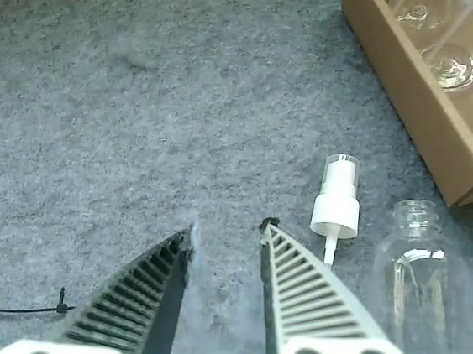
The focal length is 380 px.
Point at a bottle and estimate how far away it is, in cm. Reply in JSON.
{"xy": [419, 272], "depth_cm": 18.8}
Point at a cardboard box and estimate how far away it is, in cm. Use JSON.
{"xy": [436, 117], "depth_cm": 18.6}
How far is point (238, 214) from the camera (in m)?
0.217
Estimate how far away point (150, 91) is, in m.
0.266
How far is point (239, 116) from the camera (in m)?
0.243
